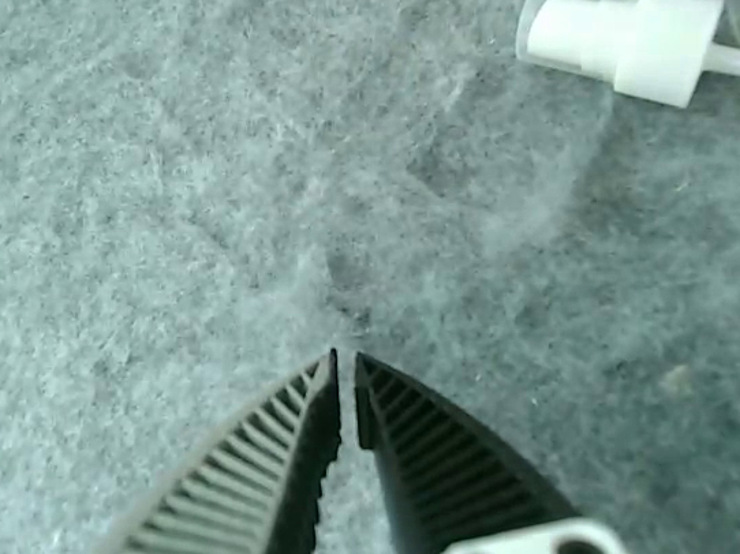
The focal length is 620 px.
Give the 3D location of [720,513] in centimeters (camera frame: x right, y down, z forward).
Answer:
(7.4, 5.0, 13.0)

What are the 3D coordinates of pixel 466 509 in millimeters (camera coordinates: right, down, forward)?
(14, 33, 88)

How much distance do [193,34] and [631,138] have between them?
0.120m

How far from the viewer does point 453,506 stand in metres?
0.089

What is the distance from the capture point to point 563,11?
0.433ft

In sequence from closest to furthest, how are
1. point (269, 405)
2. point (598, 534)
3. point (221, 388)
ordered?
point (598, 534) < point (269, 405) < point (221, 388)

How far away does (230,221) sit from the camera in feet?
0.546

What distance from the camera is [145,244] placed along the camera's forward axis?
0.568ft

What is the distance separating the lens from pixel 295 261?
0.160 m

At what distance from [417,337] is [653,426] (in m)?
0.055

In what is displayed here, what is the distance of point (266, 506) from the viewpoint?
8.9 centimetres

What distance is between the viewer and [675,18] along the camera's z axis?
0.389 ft

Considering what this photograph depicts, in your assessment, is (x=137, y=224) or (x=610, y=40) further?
(x=137, y=224)

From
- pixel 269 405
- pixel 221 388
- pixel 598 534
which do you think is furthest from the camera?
pixel 221 388

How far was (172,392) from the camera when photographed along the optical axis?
0.548 feet

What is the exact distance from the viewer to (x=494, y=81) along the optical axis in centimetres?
15.0

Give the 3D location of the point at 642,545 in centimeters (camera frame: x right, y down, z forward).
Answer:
(5.9, 5.8, 13.3)

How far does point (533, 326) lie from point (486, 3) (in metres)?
0.080

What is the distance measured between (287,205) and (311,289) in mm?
23

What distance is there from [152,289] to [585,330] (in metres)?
0.113

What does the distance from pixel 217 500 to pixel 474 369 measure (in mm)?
71

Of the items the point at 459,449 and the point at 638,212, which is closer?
the point at 459,449

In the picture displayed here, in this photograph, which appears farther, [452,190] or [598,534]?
[452,190]
